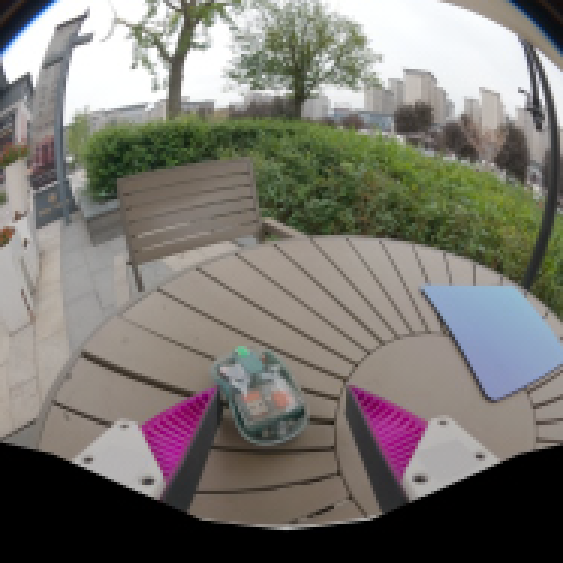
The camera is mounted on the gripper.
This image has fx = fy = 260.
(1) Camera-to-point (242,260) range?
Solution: 410 mm.
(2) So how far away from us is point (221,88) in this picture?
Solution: 4410 mm.
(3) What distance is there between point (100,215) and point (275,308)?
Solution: 2743 mm.
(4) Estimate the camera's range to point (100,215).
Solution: 2187 mm.
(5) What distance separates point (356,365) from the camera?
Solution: 242 mm.
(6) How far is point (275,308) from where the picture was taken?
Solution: 312 mm.
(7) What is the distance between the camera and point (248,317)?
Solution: 297 mm.
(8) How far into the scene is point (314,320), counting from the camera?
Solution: 295 mm.
